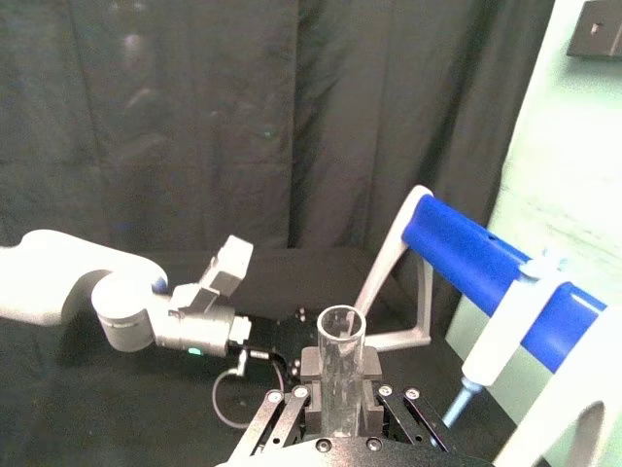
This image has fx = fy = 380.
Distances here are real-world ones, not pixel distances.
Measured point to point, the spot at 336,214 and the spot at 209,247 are 0.304 m apart.
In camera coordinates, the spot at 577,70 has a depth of 0.713 m.
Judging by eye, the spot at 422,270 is 0.577 m from the camera.
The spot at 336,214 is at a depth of 0.907 m.
